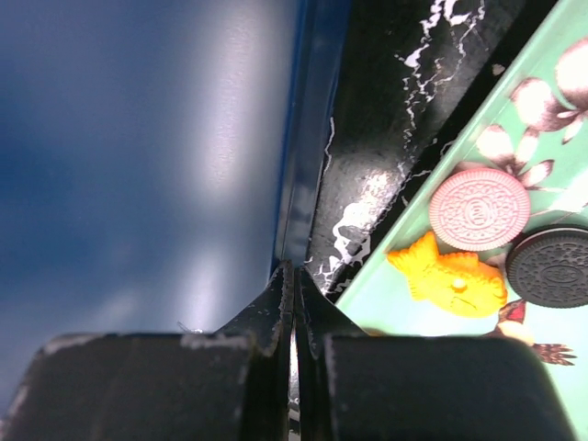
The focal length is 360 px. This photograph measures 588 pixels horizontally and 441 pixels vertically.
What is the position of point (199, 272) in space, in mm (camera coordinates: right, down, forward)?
(-56, 28, 206)

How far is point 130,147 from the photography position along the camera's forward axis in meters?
0.185

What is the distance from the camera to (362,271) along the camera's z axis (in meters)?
0.202

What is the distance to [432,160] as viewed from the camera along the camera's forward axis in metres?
0.184

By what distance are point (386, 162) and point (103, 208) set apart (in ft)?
0.523

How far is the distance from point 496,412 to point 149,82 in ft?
0.605

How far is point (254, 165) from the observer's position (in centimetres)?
17.5

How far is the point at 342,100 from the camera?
180 millimetres

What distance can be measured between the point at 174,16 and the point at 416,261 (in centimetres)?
16.6

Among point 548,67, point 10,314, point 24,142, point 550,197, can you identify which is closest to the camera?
point 548,67

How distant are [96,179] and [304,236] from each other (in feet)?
0.399

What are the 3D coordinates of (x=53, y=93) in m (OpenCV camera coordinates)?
(-0.127, -0.068, 0.185)

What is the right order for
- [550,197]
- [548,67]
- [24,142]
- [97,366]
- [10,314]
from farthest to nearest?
[10,314]
[24,142]
[550,197]
[548,67]
[97,366]

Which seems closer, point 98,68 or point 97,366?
point 97,366

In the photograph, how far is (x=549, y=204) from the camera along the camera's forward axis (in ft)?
0.550

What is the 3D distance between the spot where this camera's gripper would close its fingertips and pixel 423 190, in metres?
0.072

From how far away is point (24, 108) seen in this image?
0.634 ft

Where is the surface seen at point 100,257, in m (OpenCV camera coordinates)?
(-0.119, 0.020, 0.216)

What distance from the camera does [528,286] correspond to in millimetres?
179

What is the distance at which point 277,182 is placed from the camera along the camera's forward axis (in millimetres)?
178

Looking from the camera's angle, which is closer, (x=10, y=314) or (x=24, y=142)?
(x=24, y=142)

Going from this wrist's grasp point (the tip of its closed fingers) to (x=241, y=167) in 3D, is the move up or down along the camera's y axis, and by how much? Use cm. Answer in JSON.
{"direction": "up", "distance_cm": 4.7}

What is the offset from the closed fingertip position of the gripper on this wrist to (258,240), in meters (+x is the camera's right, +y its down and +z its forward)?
(-0.019, -0.011, 0.042)

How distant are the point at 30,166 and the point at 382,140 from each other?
7.81 inches

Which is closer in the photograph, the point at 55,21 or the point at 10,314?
the point at 55,21

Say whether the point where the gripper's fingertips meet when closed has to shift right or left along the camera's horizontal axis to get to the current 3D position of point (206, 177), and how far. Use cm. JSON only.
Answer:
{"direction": "left", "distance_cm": 4.4}

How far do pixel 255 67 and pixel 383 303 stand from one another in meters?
0.156
